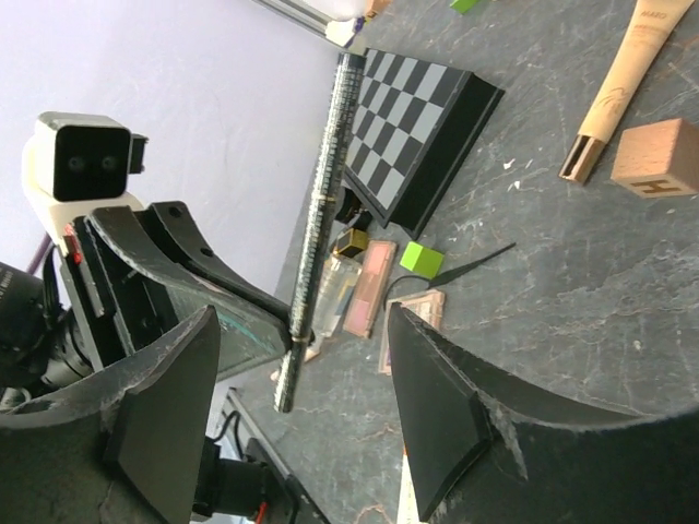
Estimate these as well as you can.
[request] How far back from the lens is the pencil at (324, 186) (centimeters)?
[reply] 16.7
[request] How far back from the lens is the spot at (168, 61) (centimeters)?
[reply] 81.0
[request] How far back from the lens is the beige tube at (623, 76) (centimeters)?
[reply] 30.5
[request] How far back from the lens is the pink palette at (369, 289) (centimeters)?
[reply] 51.7
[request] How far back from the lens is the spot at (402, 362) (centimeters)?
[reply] 12.9
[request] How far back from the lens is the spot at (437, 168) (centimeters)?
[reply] 45.2
